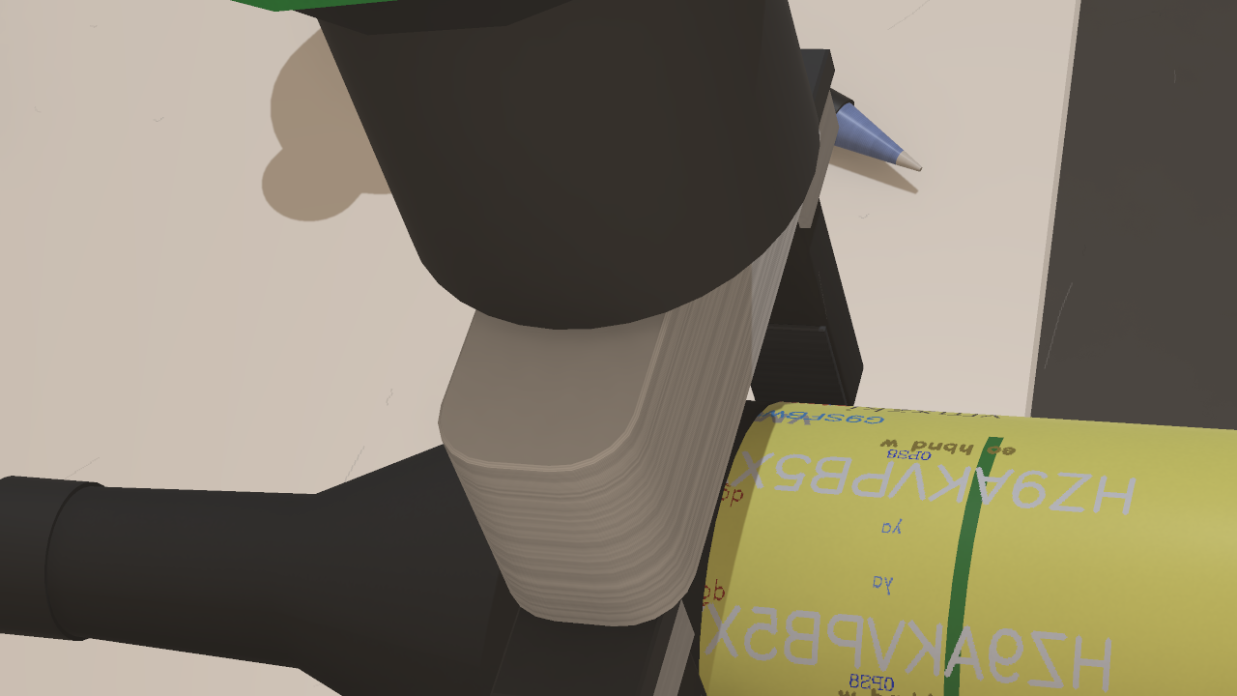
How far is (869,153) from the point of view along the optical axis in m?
1.015

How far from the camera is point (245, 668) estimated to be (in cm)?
91.4

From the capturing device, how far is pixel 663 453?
39.8cm

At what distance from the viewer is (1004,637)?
0.448 m

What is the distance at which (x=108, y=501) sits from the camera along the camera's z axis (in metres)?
0.535

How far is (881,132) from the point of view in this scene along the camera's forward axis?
3.329ft

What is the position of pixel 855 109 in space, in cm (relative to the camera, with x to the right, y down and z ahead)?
(8.3, -8.4, 101.8)

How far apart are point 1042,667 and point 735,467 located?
6.2cm

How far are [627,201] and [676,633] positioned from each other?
7.6 cm

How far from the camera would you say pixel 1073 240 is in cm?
184.4

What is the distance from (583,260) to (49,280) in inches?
25.38

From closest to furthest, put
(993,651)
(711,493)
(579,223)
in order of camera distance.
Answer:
(579,223)
(711,493)
(993,651)

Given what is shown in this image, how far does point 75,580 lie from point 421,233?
16.1 cm

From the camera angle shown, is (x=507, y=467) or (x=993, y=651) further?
(x=993, y=651)

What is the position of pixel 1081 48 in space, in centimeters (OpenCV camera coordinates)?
(30.9, -20.0, 193.4)

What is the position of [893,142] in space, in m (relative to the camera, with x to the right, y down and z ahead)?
(0.096, -0.072, 1.013)

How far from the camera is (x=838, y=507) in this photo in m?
0.464

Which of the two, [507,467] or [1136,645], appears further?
[1136,645]

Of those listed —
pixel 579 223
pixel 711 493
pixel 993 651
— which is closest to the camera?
pixel 579 223

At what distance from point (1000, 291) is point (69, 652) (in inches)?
13.17

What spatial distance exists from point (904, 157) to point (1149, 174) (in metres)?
0.897

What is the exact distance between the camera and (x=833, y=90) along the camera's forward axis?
1022mm
